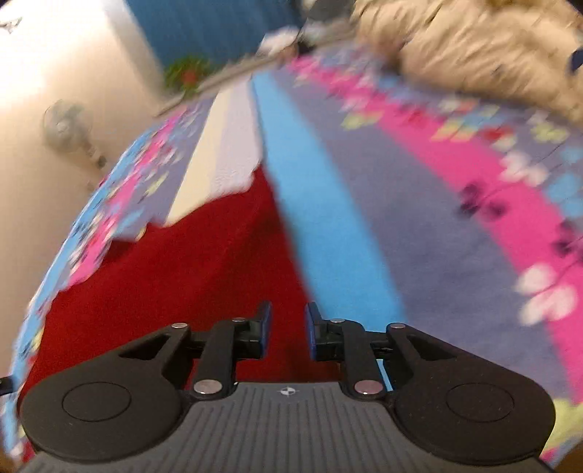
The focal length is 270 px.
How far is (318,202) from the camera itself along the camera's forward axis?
352mm

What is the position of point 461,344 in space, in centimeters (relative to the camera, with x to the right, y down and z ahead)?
(13.4, 7.8, 17.1)

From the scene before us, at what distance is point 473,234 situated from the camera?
232 millimetres

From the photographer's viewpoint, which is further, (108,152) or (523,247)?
(108,152)

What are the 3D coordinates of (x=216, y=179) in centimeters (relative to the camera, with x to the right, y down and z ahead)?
(-14.2, -12.7, 51.8)

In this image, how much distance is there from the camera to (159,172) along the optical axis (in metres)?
0.718

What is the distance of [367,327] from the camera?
214 mm

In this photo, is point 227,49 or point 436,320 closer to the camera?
point 436,320

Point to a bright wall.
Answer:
[55,55]

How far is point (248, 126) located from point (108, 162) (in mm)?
1856

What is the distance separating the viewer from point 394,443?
0.038 m

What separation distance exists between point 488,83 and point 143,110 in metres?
2.188

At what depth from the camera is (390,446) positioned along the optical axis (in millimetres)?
38

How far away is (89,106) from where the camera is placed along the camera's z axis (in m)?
1.551

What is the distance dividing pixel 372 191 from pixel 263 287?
0.599 ft

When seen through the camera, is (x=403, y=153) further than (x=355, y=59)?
No

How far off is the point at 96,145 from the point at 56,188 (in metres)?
0.519

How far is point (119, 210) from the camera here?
0.648 metres
